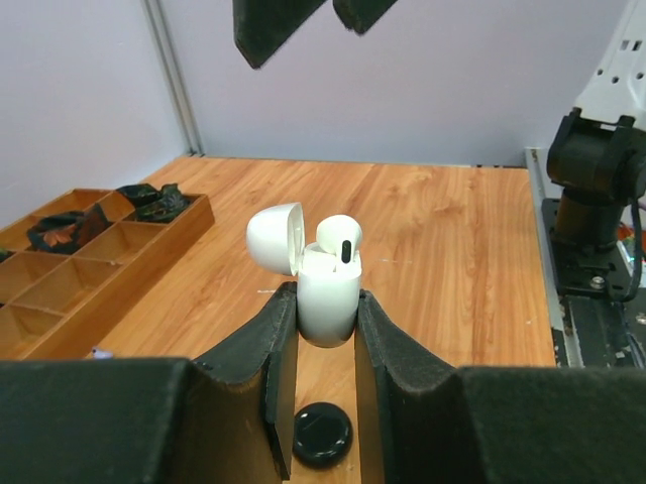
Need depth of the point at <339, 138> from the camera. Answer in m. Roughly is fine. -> 0.83
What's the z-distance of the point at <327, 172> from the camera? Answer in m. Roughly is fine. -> 0.72
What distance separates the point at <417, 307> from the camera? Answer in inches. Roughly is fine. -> 16
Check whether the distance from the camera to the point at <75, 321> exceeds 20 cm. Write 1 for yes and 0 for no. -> 1
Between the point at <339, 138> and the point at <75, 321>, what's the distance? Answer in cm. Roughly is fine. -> 60
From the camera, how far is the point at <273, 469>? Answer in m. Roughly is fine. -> 0.09
